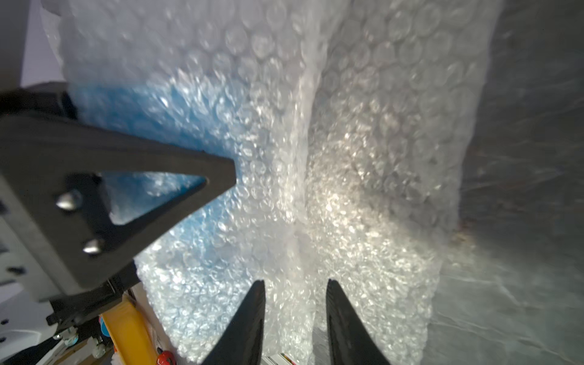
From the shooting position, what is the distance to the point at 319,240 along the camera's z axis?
147mm

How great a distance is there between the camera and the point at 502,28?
2.93 inches

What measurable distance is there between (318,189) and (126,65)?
11.1 cm

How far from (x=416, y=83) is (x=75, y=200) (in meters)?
0.139

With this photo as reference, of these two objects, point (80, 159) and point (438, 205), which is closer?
point (80, 159)

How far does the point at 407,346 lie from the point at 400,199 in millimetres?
98

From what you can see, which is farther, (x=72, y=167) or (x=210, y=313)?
(x=210, y=313)

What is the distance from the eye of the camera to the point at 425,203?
0.347 feet

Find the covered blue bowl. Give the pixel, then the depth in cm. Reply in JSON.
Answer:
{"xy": [177, 126], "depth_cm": 9.5}

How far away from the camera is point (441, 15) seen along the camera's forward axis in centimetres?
8.2

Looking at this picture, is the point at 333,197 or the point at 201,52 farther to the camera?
the point at 333,197

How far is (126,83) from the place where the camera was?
0.272 feet

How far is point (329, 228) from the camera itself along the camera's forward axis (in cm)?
14.2

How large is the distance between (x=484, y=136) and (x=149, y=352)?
0.886 metres

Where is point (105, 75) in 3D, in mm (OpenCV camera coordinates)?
(-75, -37, 81)

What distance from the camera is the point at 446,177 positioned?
0.097 m

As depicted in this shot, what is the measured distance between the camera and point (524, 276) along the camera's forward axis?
0.092 meters

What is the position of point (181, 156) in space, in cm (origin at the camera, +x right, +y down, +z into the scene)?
(-4.7, -0.8, 8.6)
